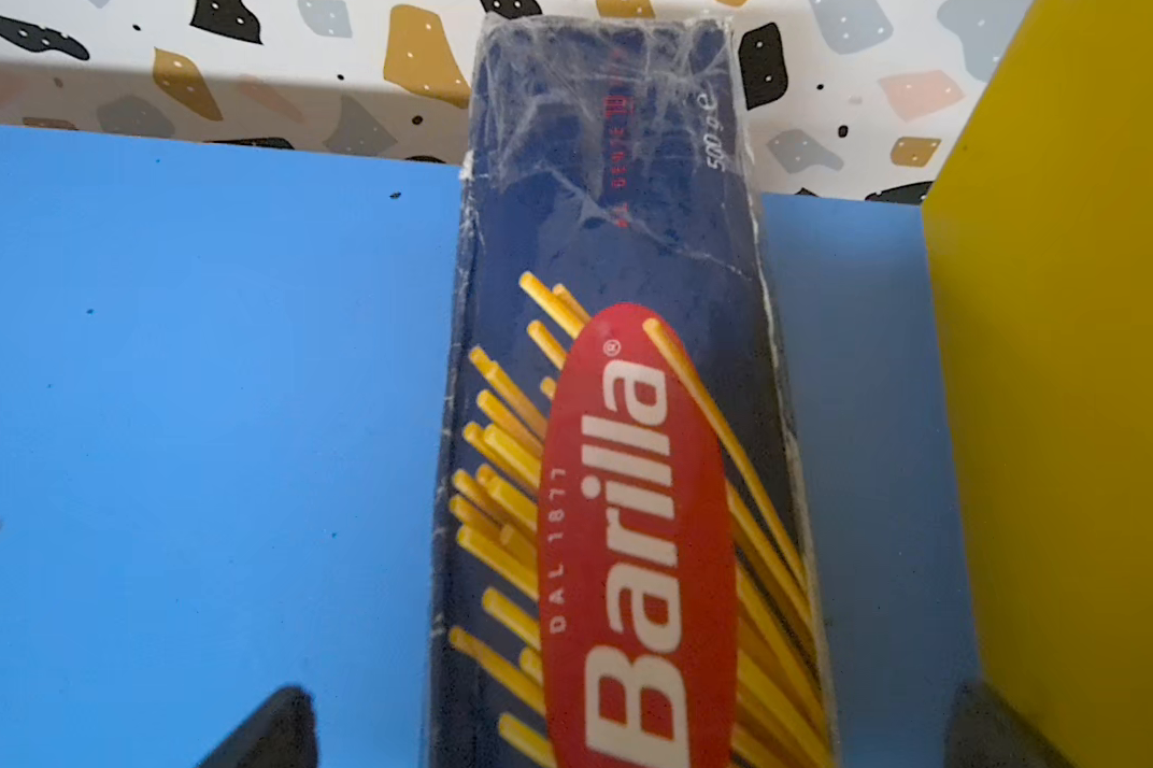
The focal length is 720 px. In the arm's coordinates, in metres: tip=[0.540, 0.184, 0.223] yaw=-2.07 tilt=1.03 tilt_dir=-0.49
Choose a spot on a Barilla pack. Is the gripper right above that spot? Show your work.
Barilla pack: at (630, 748)
Going straight down, the gripper lands at: (625, 731)
Gap right in the image: about 0.001 m
Gap up in the image: about -0.002 m
Image right, in the arm's axes = (cos(yaw), sin(yaw)) = (cos(-2.07), sin(-2.07)) = (-0.479, -0.878)
Image up, in the arm's axes = (-sin(yaw), cos(yaw)) = (0.878, -0.479)
Move = gap right * image right + gap up * image up = 0.001 * (-0.479, -0.878) + (-0.002) * (0.878, -0.479) = (-0.002, 0.000) m
New position = tip + move = (0.540, 0.184) + (-0.002, 0.000) = (0.538, 0.184) m
Distance to move = sqrt((-0.002)^2 + 0.000^2) = 0.002 m
Lined up (within 0.02 m)? 0.002 < 0.02, so yes
